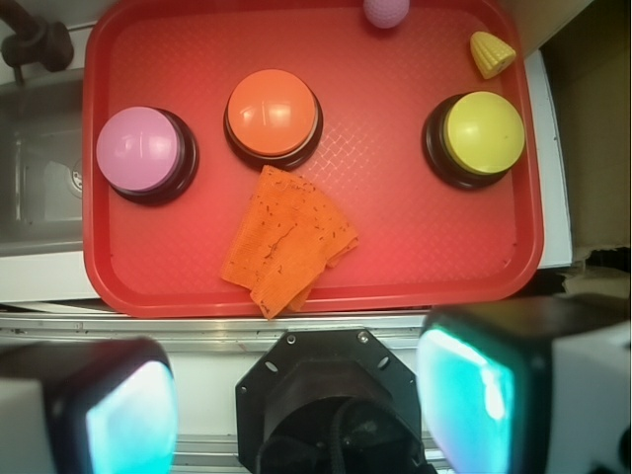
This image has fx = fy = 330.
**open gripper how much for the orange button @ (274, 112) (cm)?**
That'd be about 7.5 centimetres.

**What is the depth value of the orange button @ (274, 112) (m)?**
It's about 0.262 metres away.

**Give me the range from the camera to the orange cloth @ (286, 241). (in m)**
That's 0.267 metres.

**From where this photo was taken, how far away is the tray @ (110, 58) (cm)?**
The depth is 29.2 centimetres.

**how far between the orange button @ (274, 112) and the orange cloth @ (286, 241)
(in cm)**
Somewhere around 10.5 centimetres.

